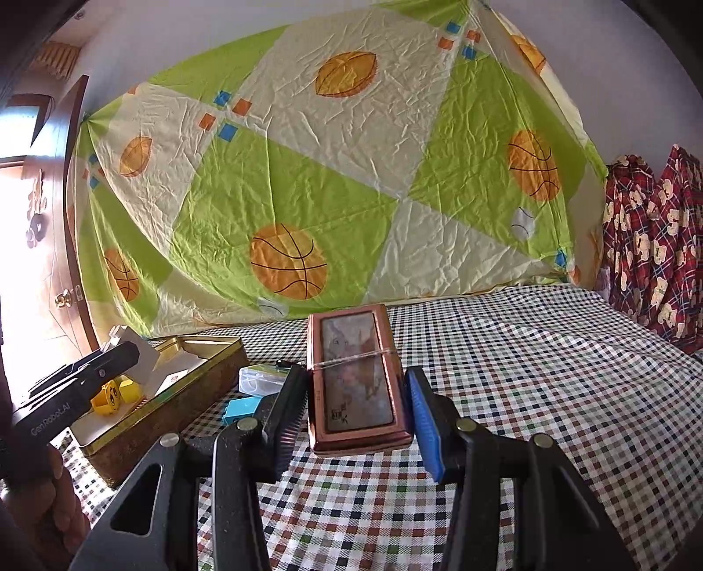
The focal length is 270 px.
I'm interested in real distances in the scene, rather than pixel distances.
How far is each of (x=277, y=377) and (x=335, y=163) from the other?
0.394m

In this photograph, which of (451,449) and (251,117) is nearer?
(451,449)

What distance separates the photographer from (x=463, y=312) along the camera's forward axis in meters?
0.430

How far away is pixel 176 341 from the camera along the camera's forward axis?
0.422 metres

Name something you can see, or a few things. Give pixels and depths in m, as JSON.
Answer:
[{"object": "copper-framed flat case", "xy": [354, 378], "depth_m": 0.112}]

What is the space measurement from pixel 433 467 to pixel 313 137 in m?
0.530

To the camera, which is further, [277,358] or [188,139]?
[188,139]

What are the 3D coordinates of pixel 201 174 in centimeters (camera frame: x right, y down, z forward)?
(-32.8, -27.3, 46.2)

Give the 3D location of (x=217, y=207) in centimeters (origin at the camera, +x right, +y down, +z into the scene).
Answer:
(-28.2, -19.6, 48.1)

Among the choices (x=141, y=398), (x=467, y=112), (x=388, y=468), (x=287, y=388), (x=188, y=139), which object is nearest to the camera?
(x=287, y=388)

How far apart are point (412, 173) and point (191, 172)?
1.526 feet

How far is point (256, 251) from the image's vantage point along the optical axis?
19.88 inches

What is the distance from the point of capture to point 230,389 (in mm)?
321

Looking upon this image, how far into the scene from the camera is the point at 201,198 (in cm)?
47.5

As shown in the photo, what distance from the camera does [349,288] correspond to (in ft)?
1.698

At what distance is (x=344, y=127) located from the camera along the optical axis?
433mm

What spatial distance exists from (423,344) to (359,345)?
0.261 metres

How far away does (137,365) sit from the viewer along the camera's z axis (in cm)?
14.6
